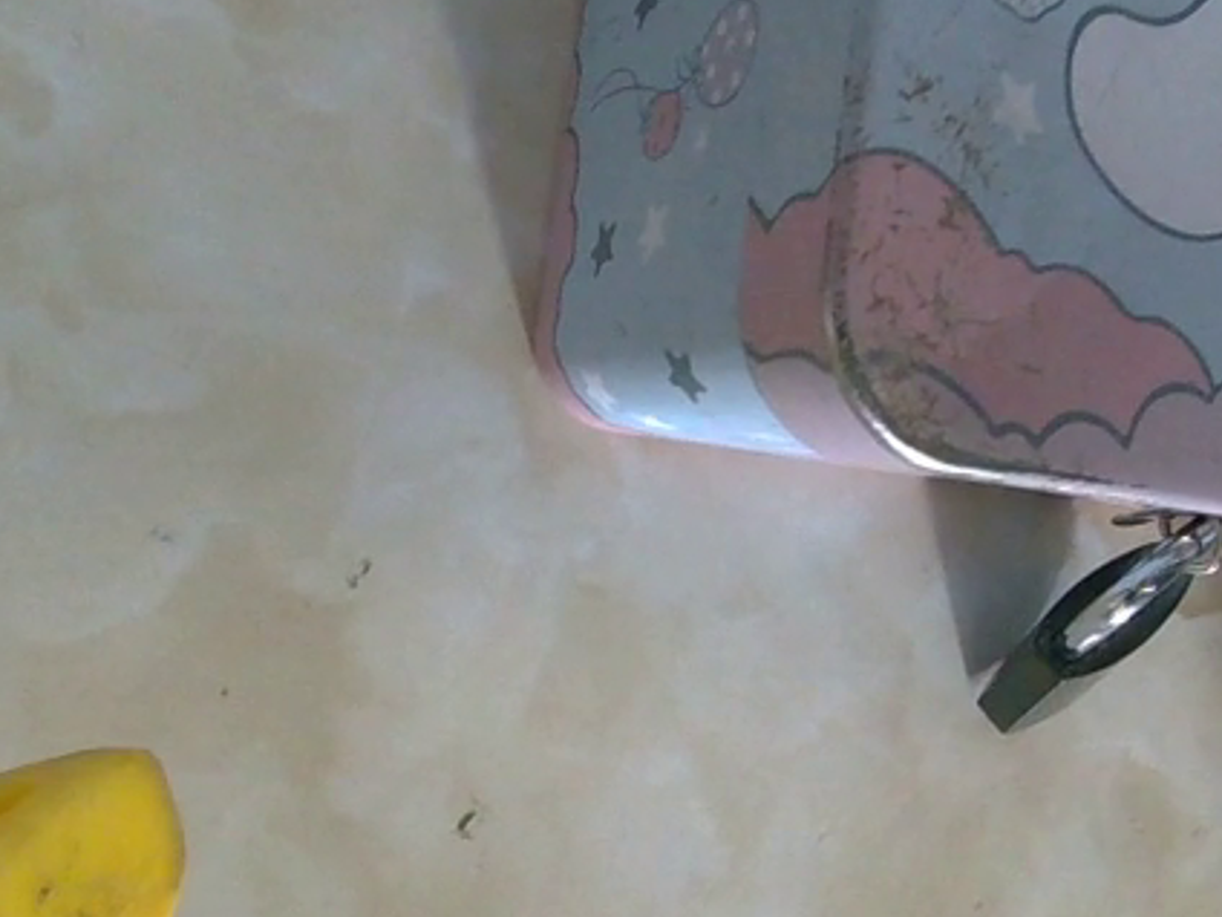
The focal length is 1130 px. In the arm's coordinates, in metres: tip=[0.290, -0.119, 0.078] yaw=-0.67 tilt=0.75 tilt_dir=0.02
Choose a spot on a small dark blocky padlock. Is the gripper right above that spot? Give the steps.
Small dark blocky padlock: pixel (1093, 635)
Going straight down, the gripper lands at: (462, 652)
Error right in the image ≈ 0.080 m
Error up in the image ≈ -0.001 m
Image right, in the arm's axes = (cos(yaw), sin(yaw)) = (cos(-0.67), sin(-0.67)) = (0.784, -0.621)
Image up, in the arm's axes = (-sin(yaw), cos(yaw)) = (0.621, 0.784)
Move = error right × image right + error up × image up = 0.080 × (0.784, -0.621) + (-0.001) × (0.621, 0.784) = (0.062, -0.050) m
New position = tip + move = (0.290, -0.119) + (0.062, -0.050) = (0.352, -0.169) m
Distance to move = √(0.062² + (-0.050)²) = 0.080 m
Lined up (within 0.02 m)? 0.080 ≥ 0.02, so no
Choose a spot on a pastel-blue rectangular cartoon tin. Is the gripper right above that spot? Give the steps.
Pastel-blue rectangular cartoon tin: pixel (1125, 79)
Going straight down, the gripper lands at: (462, 652)
Error right in the image ≈ 0.037 m
Error up in the image ≈ 0.064 m
Image right, in the arm's axes = (cos(yaw), sin(yaw)) = (cos(-0.67), sin(-0.67)) = (0.784, -0.621)
Image up, in the arm's axes = (-sin(yaw), cos(yaw)) = (0.621, 0.784)
Move = error right × image right + error up × image up = 0.037 × (0.784, -0.621) + 0.064 × (0.621, 0.784) = (0.069, 0.027) m
New position = tip + move = (0.290, -0.119) + (0.069, 0.027) = (0.359, -0.092) m
Distance to move = √(0.069² + 0.027²) = 0.074 m
Lined up (within 0.02 m)? 0.074 ≥ 0.02, so no
